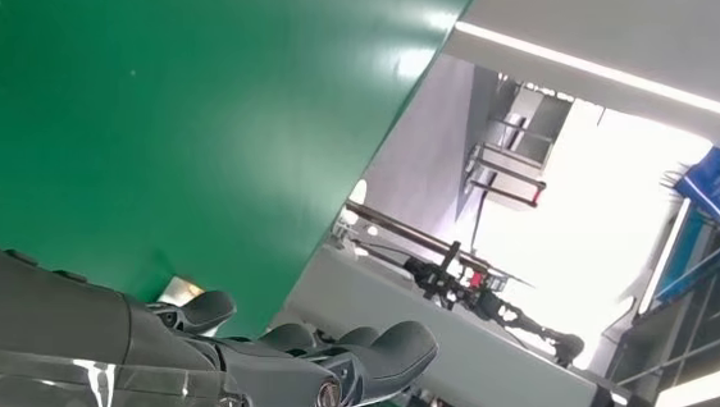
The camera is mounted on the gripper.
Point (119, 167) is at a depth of 36.5 centimetres.
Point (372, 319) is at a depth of 121.6 centimetres.
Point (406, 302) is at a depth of 120.9 centimetres.
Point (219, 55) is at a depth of 41.4 centimetres.
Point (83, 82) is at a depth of 31.6 centimetres.
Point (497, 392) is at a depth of 111.9 centimetres.
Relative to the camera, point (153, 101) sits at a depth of 37.1 centimetres.
